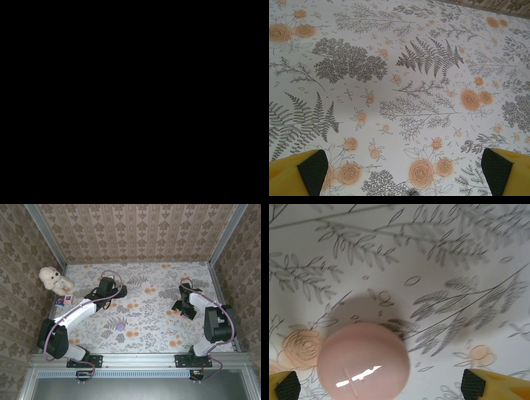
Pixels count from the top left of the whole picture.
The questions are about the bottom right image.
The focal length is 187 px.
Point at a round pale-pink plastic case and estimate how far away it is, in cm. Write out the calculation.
Position in the image: (363, 364)
Endpoints: (318, 358), (409, 372)
Size in the image = √((409 - 318)² + (372 - 358)²) = 92 px
Real size ≈ 5.0 cm
Distance = focal length × real size / size in the image = 187 × 5.0 / 92 = 10.2 cm
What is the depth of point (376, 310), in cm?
10.1
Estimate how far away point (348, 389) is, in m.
0.098
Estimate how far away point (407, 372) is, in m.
0.101
